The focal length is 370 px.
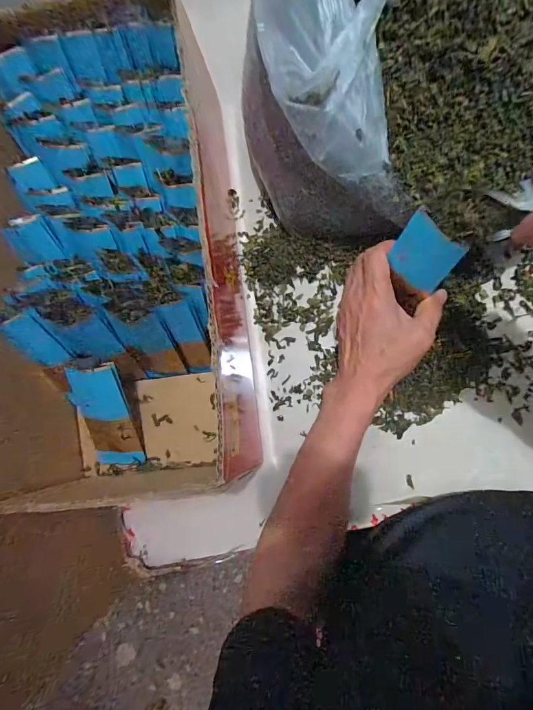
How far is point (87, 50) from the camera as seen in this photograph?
0.393 m

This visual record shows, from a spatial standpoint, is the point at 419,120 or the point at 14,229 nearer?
the point at 419,120

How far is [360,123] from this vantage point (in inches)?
12.24

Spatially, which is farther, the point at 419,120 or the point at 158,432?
the point at 158,432

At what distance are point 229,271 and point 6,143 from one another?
27.1 cm

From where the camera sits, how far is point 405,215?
32.3 centimetres

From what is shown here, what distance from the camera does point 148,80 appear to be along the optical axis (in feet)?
1.238

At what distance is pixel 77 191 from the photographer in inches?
15.73

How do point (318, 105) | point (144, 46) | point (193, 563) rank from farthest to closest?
point (193, 563) → point (144, 46) → point (318, 105)

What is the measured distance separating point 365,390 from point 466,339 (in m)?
0.144

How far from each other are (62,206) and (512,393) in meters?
0.497

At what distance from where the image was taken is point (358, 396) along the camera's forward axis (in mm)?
335

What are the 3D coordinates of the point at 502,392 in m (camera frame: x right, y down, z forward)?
(0.251, 0.041, 0.375)

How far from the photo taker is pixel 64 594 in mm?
363

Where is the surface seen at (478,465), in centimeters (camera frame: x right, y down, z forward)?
(22.2, 11.6, 36.6)

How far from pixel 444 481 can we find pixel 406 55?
0.389 m

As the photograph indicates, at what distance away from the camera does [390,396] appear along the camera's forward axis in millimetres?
390

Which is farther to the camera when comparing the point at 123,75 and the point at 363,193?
the point at 123,75

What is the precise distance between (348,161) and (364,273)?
0.094m

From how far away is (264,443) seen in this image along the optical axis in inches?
16.49

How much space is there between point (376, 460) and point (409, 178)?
0.272m

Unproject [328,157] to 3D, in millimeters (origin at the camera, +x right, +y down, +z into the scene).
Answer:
(56, -168, 329)

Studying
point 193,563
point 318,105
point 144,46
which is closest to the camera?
point 318,105
